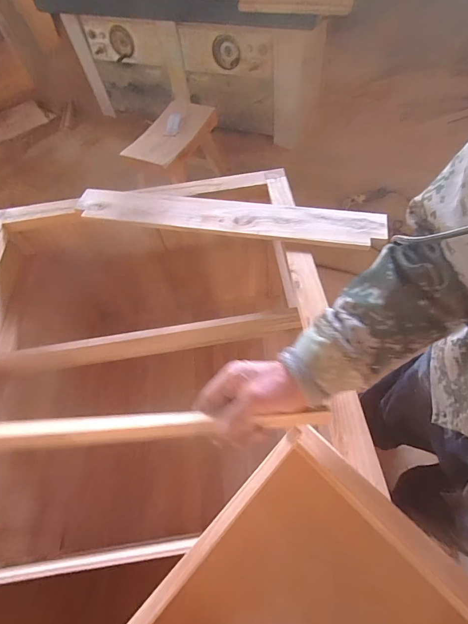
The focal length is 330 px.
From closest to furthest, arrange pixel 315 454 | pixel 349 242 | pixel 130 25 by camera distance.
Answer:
pixel 315 454
pixel 349 242
pixel 130 25

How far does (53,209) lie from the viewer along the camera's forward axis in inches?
35.93

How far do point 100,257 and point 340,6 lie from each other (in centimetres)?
133.0

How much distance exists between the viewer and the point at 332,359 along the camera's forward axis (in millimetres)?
365

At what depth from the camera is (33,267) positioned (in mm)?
1070

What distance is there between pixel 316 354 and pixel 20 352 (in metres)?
0.74

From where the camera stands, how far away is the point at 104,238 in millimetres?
1114

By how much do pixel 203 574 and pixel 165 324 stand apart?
1.03 m

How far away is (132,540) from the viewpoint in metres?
1.11

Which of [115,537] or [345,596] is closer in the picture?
[345,596]

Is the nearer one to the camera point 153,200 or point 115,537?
point 153,200

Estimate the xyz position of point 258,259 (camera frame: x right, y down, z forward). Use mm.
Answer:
(102, -221, 1289)

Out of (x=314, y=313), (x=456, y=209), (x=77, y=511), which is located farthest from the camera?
(x=77, y=511)

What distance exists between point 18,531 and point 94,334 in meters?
0.61

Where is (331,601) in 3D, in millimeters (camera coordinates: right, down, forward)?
(128, 366, 471)

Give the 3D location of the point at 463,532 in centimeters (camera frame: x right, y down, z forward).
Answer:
(44.1, 41.3, 67.2)

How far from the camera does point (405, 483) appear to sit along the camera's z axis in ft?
3.15

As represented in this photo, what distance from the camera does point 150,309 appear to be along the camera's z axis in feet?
4.55

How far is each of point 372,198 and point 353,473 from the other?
1.52 m

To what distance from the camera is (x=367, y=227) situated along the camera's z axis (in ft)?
2.54

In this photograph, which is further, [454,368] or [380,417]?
[380,417]

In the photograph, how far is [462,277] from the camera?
306 millimetres

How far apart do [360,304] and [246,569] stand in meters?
0.39
